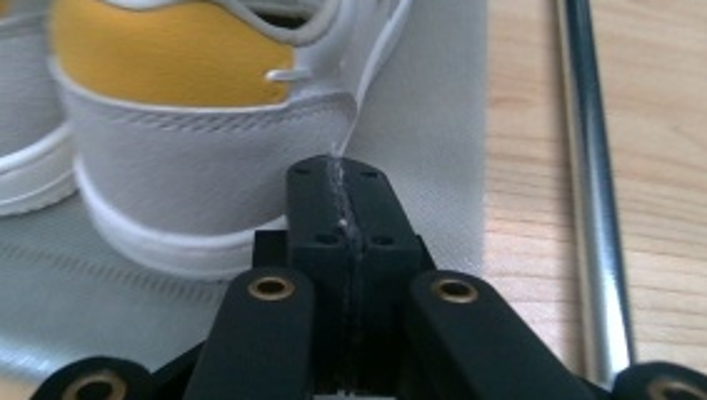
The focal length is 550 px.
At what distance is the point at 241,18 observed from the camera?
0.085m

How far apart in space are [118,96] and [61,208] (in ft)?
0.173

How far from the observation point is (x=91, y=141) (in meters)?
0.086

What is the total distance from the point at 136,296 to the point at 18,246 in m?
0.034

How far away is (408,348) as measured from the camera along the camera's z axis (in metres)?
0.080

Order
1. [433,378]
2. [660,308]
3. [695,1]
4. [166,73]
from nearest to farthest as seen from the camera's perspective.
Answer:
[433,378] → [166,73] → [660,308] → [695,1]

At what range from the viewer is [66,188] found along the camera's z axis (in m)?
0.127

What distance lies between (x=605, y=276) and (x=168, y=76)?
109 millimetres

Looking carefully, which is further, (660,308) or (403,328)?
(660,308)

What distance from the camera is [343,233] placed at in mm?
83

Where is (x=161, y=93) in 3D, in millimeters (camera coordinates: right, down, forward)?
(-34, -19, 92)

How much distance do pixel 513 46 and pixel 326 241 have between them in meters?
0.127

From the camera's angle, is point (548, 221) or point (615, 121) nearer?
point (548, 221)

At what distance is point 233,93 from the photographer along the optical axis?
9.7cm

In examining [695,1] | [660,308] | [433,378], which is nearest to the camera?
[433,378]

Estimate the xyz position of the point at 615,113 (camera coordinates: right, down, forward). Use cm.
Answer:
(7.8, -2.6, 17.4)

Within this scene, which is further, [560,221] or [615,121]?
[615,121]

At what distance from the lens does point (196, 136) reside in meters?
0.099

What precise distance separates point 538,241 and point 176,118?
97 mm

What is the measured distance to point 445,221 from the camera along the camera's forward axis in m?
0.143

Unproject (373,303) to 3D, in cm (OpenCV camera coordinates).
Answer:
(0.3, 1.5, 8.0)

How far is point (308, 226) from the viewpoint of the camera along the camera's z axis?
84mm
